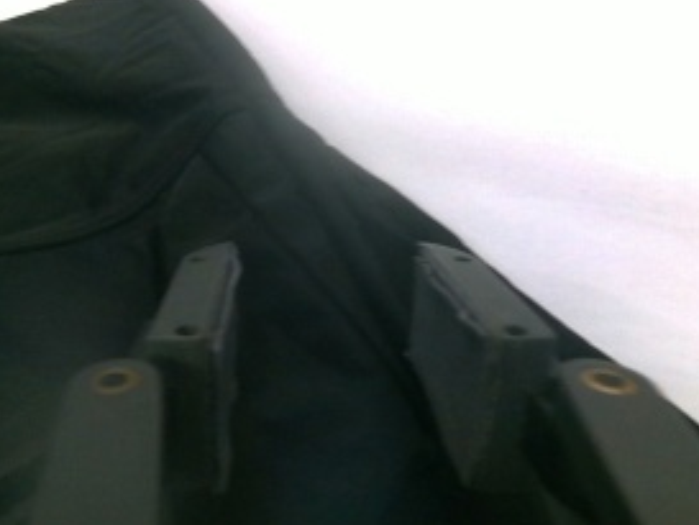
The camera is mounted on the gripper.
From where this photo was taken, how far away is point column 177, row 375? 7.0 cm
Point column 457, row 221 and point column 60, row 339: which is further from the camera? point column 457, row 221
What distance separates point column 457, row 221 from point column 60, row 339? 11.6 cm
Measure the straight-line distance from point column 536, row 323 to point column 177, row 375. 4.8 cm
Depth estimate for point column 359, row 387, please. 12.2 cm
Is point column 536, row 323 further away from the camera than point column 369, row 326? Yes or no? no
